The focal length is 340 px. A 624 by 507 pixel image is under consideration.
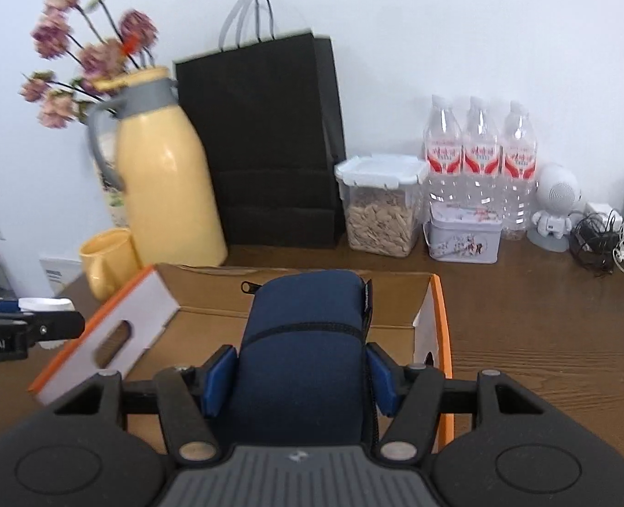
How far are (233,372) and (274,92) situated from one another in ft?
1.39

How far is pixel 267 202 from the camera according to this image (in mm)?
536

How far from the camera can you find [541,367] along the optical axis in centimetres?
27.5

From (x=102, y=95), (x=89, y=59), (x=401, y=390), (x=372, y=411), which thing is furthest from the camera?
(x=102, y=95)

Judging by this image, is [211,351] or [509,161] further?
[509,161]

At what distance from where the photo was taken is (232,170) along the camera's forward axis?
0.53 meters

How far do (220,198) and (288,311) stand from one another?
17.80 inches

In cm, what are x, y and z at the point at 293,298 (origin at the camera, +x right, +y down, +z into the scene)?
(-0.8, 2.1, 15.6)

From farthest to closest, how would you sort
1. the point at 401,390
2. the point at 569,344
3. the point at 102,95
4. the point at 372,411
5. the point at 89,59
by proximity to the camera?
the point at 102,95 → the point at 89,59 → the point at 569,344 → the point at 372,411 → the point at 401,390

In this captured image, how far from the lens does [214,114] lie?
498 millimetres

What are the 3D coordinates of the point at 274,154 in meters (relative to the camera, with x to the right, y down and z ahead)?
(-0.055, -0.148, 0.495)

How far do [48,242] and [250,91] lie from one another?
103.7cm

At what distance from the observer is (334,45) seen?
1.601 feet

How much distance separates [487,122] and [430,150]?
10.8 centimetres

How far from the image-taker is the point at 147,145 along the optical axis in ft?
1.30

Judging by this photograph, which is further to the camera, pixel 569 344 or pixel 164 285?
pixel 164 285

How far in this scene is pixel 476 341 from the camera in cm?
32.5

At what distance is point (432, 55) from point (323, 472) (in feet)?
1.86

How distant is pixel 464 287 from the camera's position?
1.348 ft

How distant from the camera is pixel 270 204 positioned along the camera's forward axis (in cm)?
53.6

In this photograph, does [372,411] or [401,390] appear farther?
[372,411]

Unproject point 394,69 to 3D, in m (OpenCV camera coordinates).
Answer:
(0.134, -0.296, 0.482)

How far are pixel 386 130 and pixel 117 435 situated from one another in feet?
1.85
